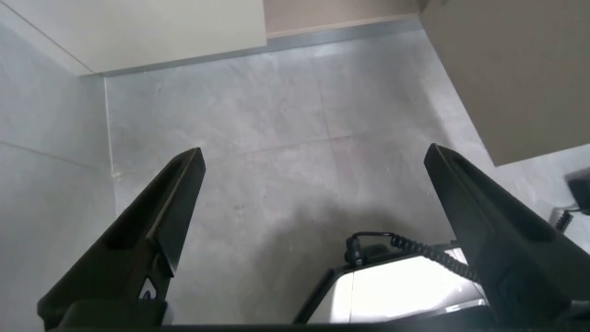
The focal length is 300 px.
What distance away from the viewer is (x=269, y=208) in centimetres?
72.6

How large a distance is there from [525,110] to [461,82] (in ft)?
0.49

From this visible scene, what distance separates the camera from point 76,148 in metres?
0.62

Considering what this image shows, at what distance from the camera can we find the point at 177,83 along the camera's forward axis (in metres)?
0.78

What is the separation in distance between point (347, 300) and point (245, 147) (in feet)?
1.43

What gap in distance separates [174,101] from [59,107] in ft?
0.81

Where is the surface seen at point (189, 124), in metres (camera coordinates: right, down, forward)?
(-0.264, -0.114, 0.762)

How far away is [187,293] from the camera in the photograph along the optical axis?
0.69m

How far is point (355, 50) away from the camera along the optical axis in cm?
80.8

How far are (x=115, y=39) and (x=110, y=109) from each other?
0.24m

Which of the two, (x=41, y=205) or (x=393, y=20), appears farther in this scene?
(x=393, y=20)

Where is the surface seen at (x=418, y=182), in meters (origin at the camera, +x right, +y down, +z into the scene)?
(0.315, 0.033, 0.751)

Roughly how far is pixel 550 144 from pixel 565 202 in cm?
39.1

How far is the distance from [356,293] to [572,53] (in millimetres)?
471

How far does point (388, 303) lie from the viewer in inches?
18.81

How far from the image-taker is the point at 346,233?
0.72 metres

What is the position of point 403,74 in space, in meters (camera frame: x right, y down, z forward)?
(0.293, -0.253, 0.798)

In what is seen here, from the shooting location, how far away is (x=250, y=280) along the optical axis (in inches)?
27.32

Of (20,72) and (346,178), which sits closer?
(20,72)

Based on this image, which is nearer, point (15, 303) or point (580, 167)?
point (15, 303)

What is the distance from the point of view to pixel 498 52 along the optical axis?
1.730 feet
